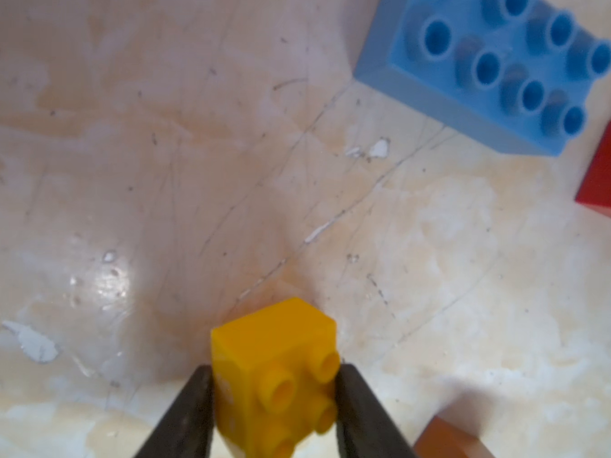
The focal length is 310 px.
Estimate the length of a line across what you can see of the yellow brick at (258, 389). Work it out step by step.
Actual size: about 3.5 cm
Endpoints: (215, 394), (333, 381)
Size in the image = sqrt((333 - 215)^2 + (394 - 381)^2) = 119 px
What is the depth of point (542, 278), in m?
0.12
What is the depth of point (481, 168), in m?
0.11
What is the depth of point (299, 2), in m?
0.09
